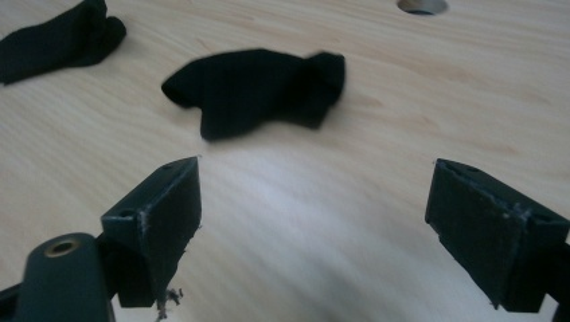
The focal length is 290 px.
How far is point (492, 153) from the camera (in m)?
0.176
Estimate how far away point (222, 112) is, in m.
0.201
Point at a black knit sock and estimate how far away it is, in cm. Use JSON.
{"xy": [250, 86], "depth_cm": 20.3}
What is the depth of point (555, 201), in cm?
15.4
